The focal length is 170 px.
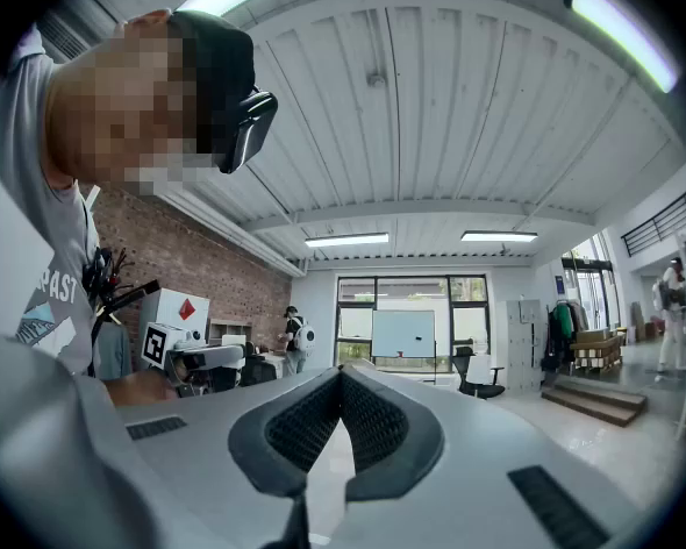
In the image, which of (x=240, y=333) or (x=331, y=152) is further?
(x=240, y=333)

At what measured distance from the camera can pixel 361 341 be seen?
389.4cm

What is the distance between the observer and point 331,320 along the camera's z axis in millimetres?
3884

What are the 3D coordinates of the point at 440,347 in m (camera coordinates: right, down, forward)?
(2.103, 1.546, 3.372)

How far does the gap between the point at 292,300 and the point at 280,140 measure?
348.2cm

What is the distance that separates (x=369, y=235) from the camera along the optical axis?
2.27 m

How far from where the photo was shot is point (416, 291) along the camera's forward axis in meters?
3.86

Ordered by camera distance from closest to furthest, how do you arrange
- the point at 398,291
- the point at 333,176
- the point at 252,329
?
1. the point at 333,176
2. the point at 252,329
3. the point at 398,291

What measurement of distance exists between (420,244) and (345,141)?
2371mm

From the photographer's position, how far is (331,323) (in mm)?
3860

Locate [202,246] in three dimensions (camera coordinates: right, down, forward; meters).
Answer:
(-1.907, -0.409, 2.020)

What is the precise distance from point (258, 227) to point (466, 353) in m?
3.95

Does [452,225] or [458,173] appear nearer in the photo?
[458,173]

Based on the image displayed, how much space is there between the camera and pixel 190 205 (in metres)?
1.53

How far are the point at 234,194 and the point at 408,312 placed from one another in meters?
3.42

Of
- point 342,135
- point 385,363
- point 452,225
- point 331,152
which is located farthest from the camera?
point 385,363

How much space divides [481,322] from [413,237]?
2542 mm

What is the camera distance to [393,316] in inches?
127.31

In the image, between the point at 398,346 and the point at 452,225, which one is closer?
the point at 452,225

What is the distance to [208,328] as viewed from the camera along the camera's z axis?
1.91 m

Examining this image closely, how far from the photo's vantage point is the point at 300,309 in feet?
13.44

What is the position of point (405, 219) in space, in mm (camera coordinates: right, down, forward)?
(909, -811, 2468)

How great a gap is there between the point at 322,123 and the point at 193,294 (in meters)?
2.41
